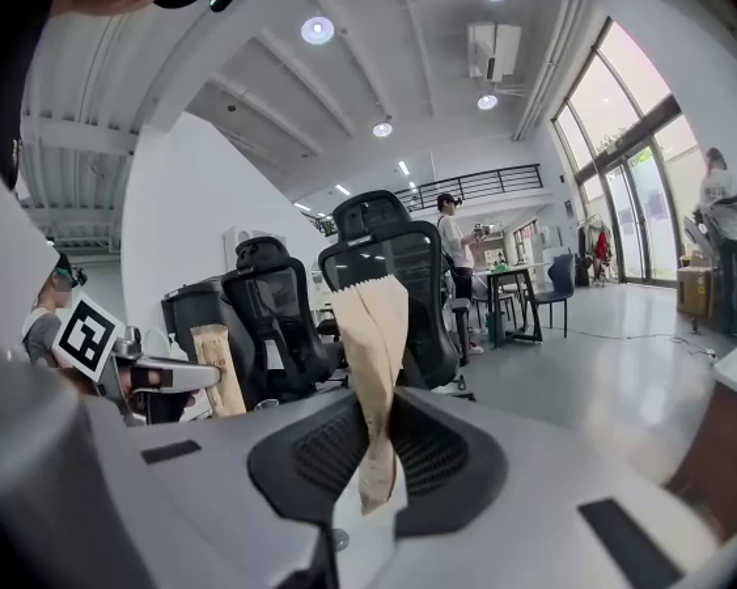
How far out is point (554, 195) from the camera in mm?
3585

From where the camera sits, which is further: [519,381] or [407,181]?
[407,181]

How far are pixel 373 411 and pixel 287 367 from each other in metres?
0.967

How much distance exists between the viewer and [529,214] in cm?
452.3

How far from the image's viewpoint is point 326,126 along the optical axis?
469.6 centimetres

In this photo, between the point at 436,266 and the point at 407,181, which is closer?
the point at 436,266

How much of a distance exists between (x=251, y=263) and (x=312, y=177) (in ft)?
21.004

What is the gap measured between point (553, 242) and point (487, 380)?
17.028 feet

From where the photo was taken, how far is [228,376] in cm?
22.3

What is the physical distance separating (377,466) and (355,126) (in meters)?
6.987

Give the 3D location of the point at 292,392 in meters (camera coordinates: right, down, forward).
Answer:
(-0.402, 0.510, 0.950)

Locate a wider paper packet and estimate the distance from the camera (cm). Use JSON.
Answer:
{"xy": [377, 344], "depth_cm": 9.4}

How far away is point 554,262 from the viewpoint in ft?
5.030

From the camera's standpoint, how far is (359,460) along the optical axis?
0.094m

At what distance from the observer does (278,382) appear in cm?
94.0

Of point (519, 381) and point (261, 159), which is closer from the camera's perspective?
point (519, 381)

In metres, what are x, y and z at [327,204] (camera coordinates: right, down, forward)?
(-1.425, -3.098, 6.479)

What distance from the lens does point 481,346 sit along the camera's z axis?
1884mm
